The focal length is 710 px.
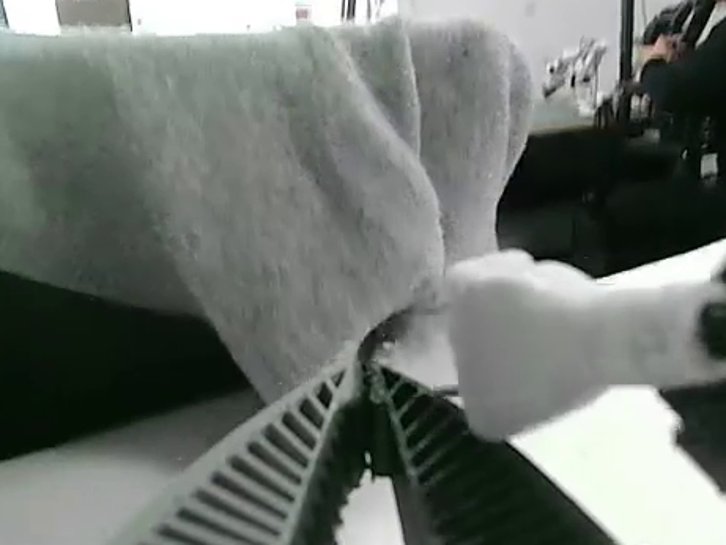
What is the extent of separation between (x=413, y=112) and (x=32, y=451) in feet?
0.999

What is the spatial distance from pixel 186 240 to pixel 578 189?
1962mm

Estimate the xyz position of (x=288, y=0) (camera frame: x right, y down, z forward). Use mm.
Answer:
(-271, -996, 2586)

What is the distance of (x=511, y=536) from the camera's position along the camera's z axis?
88mm

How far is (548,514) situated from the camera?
0.297ft

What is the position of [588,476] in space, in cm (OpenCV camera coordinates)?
(12.3, 11.1, 38.8)

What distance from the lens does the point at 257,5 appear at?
8.453 ft

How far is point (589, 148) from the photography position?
6.949 ft

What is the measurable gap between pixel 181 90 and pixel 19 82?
7.2 centimetres

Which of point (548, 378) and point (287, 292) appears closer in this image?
point (548, 378)

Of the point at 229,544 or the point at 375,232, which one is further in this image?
the point at 375,232

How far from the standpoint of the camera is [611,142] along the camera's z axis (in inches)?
82.99

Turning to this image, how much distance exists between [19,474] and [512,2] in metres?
2.768

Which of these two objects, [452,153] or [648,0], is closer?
[452,153]

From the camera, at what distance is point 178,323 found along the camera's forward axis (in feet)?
1.364

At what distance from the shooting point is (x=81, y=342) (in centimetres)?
41.4

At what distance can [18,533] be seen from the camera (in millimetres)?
385
